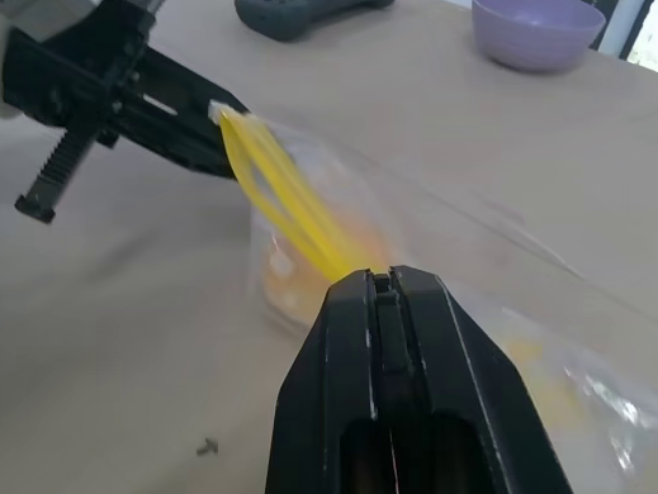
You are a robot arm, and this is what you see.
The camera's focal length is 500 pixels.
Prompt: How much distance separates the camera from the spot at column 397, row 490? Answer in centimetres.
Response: 6 cm.

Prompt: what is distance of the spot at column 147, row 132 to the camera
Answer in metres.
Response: 0.20 m.

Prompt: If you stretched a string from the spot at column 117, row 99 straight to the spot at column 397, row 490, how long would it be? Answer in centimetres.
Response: 18 cm.

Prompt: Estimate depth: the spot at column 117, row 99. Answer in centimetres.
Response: 19 cm.

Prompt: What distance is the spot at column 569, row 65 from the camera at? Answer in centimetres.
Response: 53 cm.

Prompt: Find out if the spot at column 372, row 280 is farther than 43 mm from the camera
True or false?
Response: True.

